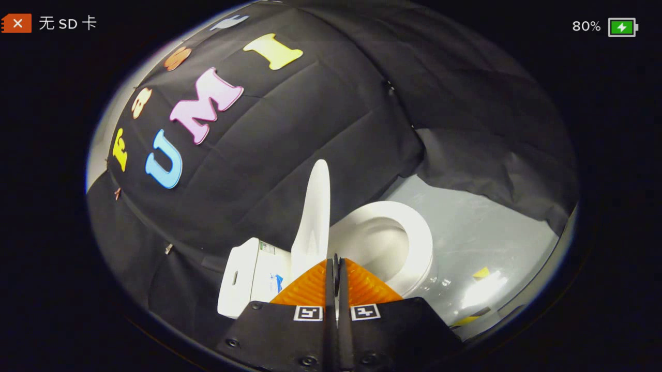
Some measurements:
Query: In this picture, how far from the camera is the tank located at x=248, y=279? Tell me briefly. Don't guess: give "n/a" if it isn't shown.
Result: The camera is 37.2 centimeters from the tank located at x=248, y=279.
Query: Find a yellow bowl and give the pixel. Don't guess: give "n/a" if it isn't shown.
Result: n/a
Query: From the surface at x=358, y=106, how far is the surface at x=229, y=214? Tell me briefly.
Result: About 90.2 centimeters, straight-line.
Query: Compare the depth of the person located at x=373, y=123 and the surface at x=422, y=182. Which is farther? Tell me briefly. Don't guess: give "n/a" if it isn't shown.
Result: n/a
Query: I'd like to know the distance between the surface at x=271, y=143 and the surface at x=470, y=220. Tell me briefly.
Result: Close to 100.3 centimeters.
